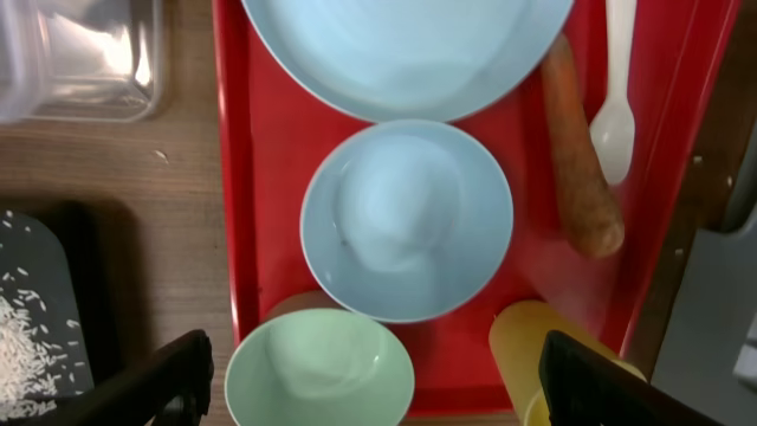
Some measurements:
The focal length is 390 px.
Q1. Which direction, left or right, aligns the end effector with the blue bowl near <408, 219>?
A1. right

Q2. how far should the hand go to the side and up or down to be in front of the green bowl near <321, 373>
Answer in millimeters. No need to be exact.
A2. left by 44 mm, down by 164 mm

Q3. If the gripper moves 300 mm in the direction it points, is it still short of the green bowl near <321, 373>, or not?
A3. no

